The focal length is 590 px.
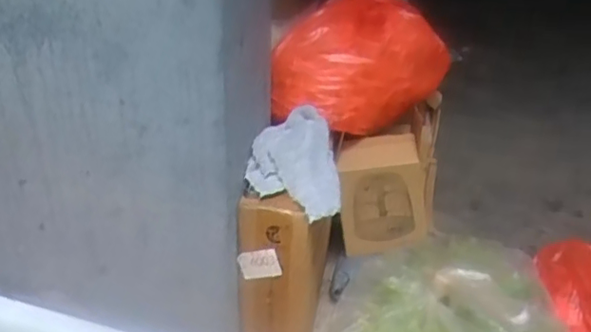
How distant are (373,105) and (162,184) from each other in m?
0.524

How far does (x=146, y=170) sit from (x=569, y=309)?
0.755 metres

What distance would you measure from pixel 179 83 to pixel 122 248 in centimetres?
28.2

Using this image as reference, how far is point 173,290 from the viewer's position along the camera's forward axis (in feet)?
2.837

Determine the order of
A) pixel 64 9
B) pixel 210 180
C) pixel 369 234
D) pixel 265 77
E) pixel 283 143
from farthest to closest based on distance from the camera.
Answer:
pixel 369 234
pixel 265 77
pixel 283 143
pixel 210 180
pixel 64 9

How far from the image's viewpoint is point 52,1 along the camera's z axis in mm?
698

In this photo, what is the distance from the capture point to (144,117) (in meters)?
0.736

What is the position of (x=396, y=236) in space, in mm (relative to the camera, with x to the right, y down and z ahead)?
(190, 133, 1108)

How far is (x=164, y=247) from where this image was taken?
0.835 meters

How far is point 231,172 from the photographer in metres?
0.784

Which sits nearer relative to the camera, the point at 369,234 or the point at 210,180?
the point at 210,180

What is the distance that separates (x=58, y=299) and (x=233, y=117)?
382mm

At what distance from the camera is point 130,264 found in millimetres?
852

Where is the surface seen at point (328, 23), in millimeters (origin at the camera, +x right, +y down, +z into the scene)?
(56, -246, 1019)

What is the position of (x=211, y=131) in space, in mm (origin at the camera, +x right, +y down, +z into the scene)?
(-105, -43, 742)

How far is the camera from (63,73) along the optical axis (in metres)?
0.738

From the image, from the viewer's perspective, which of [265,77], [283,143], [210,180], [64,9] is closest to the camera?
[64,9]

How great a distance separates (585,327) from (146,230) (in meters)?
0.743

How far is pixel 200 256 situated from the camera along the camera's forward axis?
83.6 centimetres

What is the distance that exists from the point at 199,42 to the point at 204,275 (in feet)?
1.129

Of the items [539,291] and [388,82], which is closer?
[539,291]

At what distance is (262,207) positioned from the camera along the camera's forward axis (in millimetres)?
799
